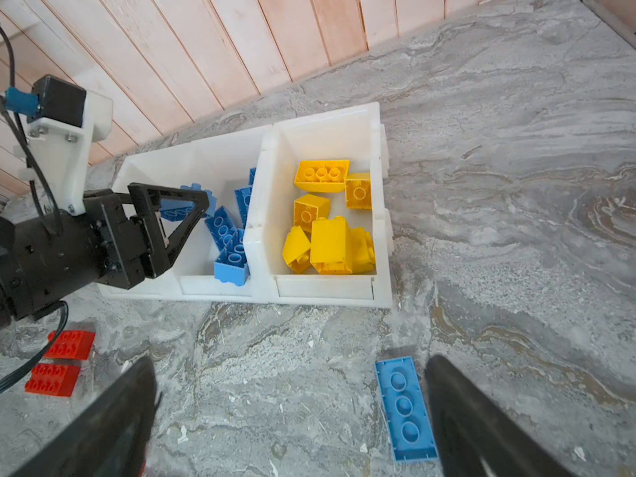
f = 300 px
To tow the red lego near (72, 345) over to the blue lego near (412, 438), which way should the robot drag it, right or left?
right

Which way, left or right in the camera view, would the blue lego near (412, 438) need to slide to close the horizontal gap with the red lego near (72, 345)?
left

